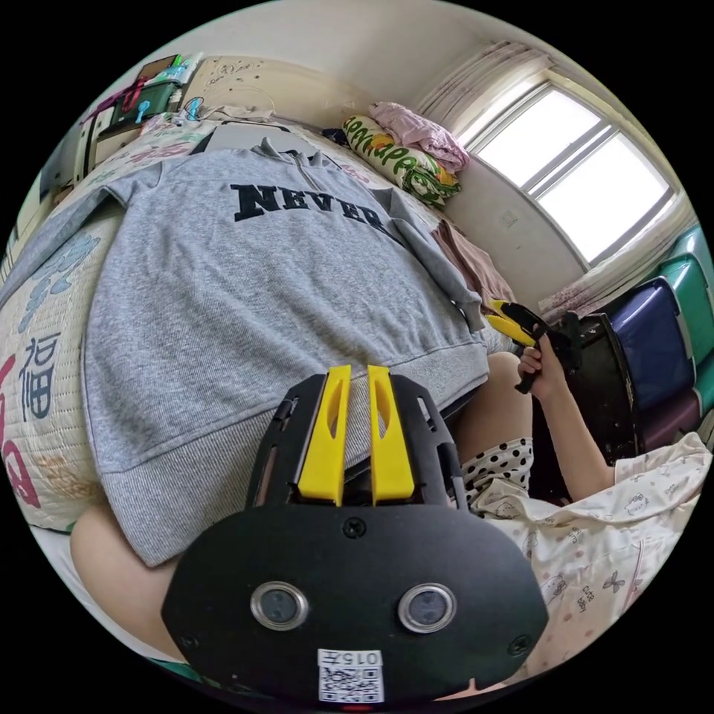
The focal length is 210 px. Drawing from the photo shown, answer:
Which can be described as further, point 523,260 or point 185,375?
point 523,260

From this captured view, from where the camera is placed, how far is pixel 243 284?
212 mm

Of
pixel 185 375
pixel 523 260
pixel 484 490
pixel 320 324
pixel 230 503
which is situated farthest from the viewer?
pixel 523 260

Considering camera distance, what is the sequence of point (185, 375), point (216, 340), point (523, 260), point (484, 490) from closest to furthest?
point (185, 375) < point (216, 340) < point (484, 490) < point (523, 260)

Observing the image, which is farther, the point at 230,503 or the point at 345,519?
the point at 230,503

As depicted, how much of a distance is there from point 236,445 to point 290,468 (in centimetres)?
10.9

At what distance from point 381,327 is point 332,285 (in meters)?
0.093

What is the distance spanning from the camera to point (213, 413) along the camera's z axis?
14.3 cm

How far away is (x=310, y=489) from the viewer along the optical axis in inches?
2.40

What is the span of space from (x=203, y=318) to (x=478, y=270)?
0.890 metres

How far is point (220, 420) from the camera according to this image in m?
0.143

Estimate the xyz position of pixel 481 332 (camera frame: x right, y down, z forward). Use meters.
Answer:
(0.347, -0.089, 0.526)

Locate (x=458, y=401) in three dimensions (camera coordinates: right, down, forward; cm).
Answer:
(17.1, 6.3, 33.1)

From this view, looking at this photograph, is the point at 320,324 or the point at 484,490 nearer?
the point at 320,324

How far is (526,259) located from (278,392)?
1852mm

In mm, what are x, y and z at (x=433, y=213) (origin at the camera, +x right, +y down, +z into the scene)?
(569, -1149, 1290)

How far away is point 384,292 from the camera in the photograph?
1.111 ft

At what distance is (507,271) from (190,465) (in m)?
1.924

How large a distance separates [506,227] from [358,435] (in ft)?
6.315

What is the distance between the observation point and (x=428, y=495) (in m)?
0.059

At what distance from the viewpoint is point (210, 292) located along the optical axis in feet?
0.606

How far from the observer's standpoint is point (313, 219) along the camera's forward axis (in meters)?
0.334

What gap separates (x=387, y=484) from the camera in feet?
0.209
